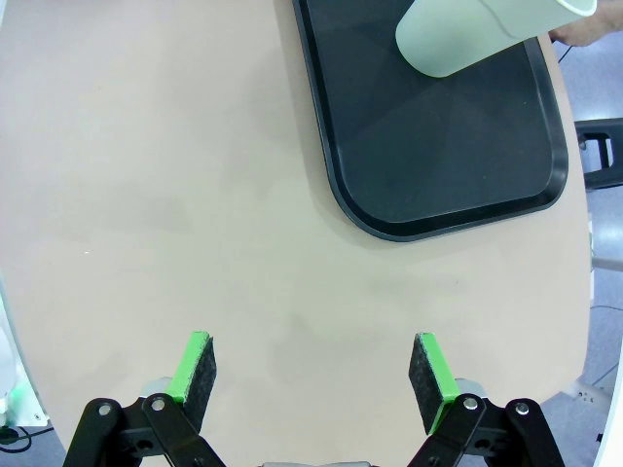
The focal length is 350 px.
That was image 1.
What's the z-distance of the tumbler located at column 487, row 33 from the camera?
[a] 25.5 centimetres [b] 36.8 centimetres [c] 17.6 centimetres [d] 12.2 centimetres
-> [c] 17.6 centimetres
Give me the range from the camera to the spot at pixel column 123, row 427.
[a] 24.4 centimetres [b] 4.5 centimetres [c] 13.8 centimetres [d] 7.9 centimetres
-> [d] 7.9 centimetres
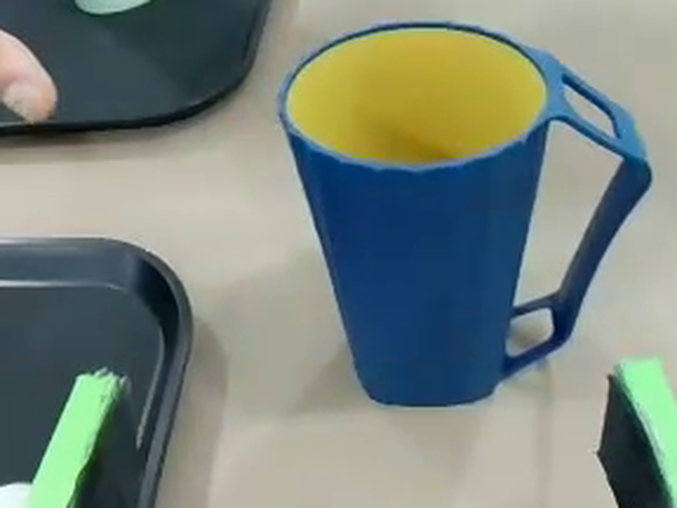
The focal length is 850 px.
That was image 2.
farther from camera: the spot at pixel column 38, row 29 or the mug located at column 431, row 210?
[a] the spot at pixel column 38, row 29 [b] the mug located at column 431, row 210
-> [a] the spot at pixel column 38, row 29
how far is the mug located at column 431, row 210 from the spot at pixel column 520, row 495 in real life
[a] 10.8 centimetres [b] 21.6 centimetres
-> [a] 10.8 centimetres
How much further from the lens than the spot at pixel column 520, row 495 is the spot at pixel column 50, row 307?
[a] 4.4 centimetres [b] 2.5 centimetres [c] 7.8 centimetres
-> [c] 7.8 centimetres
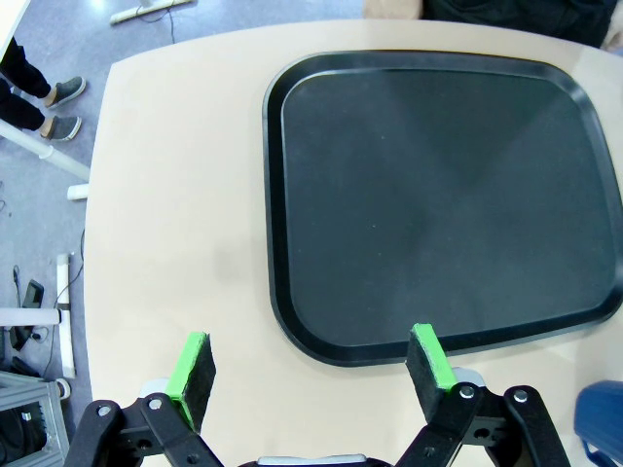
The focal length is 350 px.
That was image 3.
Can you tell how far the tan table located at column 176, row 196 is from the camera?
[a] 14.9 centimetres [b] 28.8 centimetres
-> [b] 28.8 centimetres
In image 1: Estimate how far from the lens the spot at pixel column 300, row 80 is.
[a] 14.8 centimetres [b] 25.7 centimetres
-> [b] 25.7 centimetres
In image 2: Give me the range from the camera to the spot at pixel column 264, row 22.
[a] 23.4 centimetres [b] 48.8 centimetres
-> [b] 48.8 centimetres
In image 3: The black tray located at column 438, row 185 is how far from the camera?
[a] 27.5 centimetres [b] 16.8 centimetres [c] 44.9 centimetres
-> [a] 27.5 centimetres
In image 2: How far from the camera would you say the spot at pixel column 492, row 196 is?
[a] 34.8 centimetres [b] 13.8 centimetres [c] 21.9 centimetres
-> [c] 21.9 centimetres
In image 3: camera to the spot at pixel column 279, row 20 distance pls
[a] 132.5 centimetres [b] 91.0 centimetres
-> [a] 132.5 centimetres
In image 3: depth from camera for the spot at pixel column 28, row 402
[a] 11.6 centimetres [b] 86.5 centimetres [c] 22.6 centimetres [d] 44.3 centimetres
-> [b] 86.5 centimetres
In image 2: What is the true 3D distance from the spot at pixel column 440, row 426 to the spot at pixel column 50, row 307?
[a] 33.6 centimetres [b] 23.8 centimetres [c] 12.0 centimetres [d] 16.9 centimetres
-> [d] 16.9 centimetres
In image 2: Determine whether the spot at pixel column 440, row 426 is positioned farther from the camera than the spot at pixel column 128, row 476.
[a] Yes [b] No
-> [a] Yes
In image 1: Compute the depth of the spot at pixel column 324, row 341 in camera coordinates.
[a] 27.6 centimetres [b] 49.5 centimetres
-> [a] 27.6 centimetres
